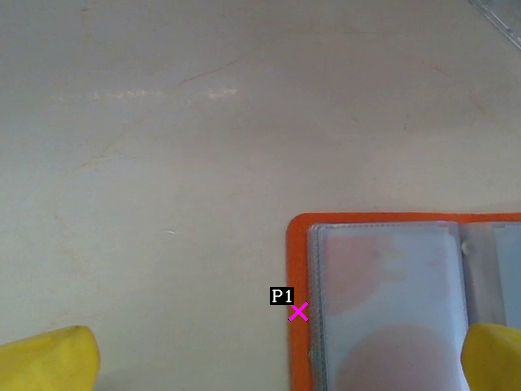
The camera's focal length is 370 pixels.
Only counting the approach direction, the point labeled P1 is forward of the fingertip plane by 1.3 inches.
